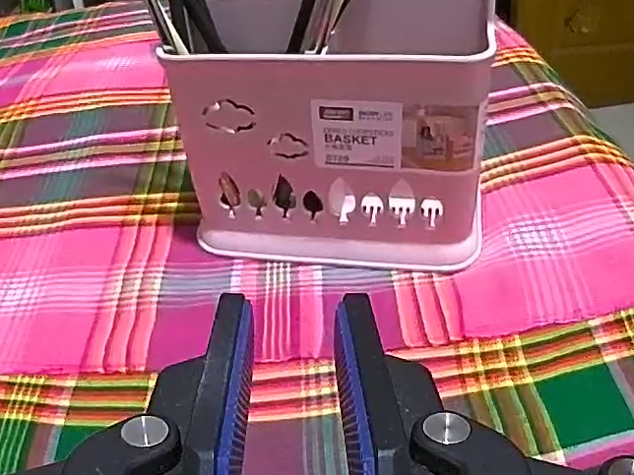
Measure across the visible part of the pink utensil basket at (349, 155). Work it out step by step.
Real size ≈ 13.5 cm
Edges: (173, 101), (485, 101)
Apparent size = 485 - 173 = 312 px
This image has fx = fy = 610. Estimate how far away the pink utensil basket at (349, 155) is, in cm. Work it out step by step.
Depth = focal length × real size / apparent size = 610 × 13.5 / 312 = 26.4 cm
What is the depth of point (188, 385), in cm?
8.8
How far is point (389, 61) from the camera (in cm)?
23.2
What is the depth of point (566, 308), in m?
0.248
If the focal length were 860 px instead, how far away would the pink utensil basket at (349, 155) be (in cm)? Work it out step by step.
Depth = focal length × real size / apparent size = 860 × 13.5 / 312 = 37.2 cm
